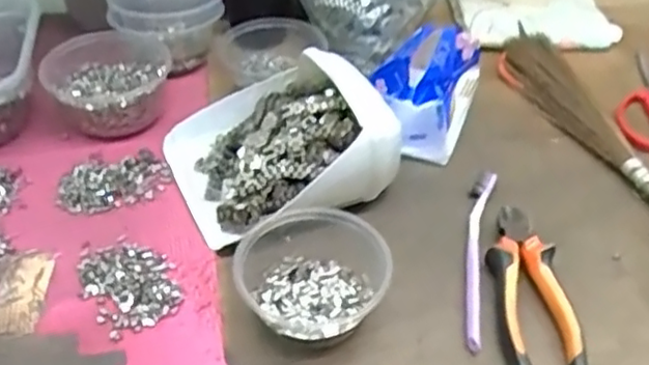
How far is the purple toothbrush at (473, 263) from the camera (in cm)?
54.1
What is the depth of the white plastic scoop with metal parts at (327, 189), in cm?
58.3
